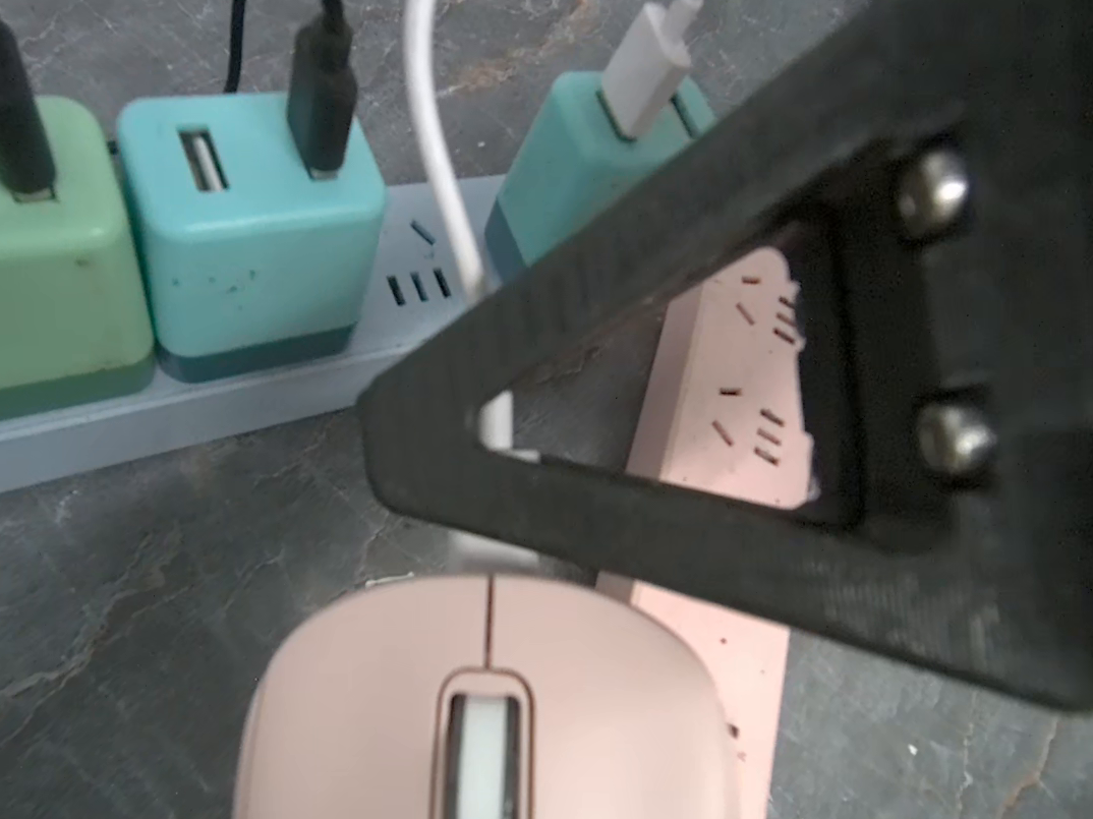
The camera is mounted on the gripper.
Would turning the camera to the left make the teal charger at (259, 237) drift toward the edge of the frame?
no
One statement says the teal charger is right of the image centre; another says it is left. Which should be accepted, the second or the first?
the second
